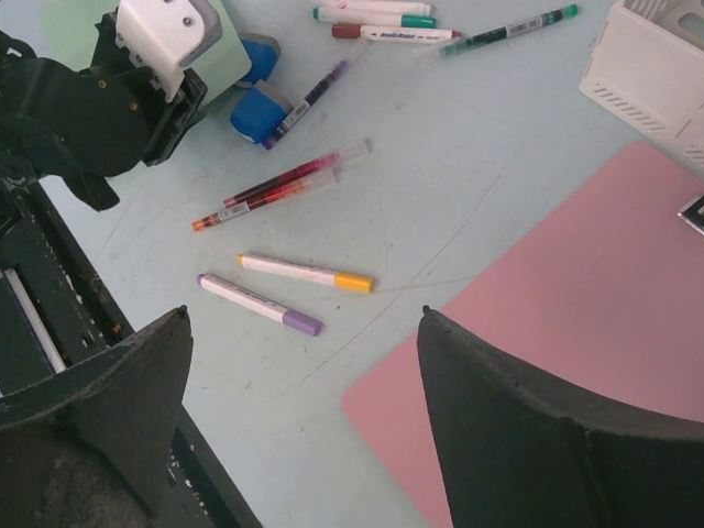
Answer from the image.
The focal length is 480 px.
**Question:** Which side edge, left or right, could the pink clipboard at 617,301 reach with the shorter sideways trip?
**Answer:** right

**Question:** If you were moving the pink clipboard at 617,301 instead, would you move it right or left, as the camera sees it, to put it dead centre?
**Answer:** left

